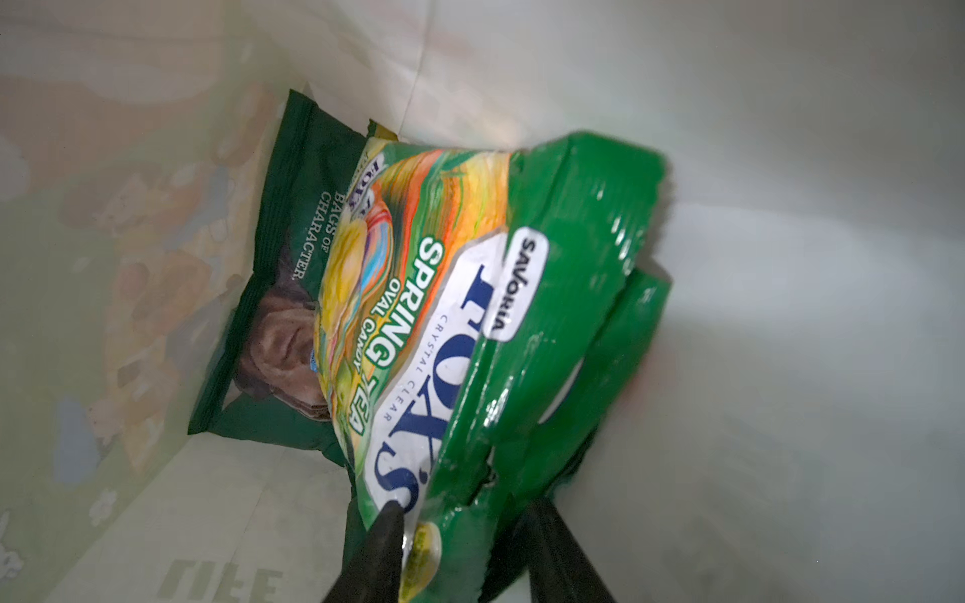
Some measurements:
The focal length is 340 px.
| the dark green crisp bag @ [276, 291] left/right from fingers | Left 4.3 inches. |
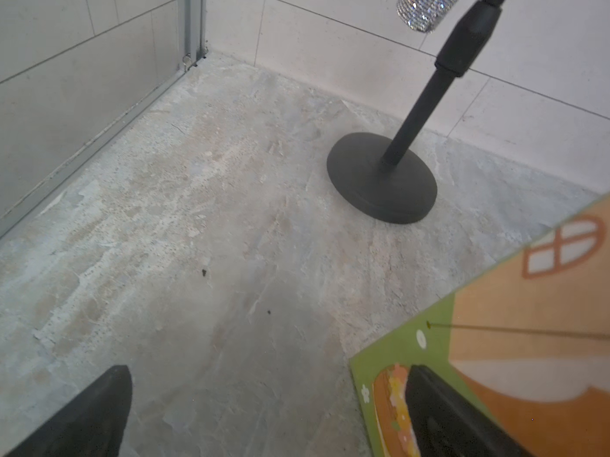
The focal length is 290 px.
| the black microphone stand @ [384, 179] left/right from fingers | Right 4.4 inches. |
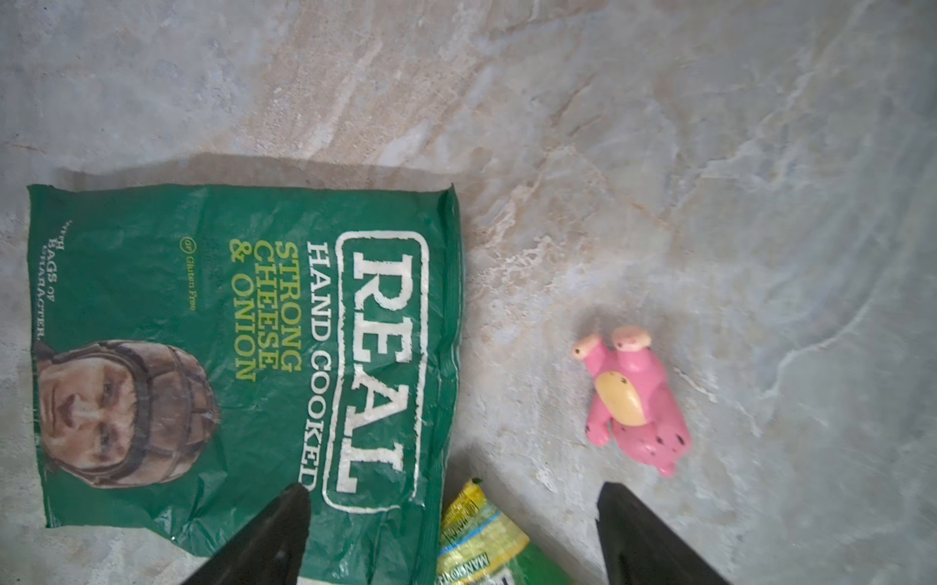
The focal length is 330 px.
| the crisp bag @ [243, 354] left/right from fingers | Left 4.9 inches. |
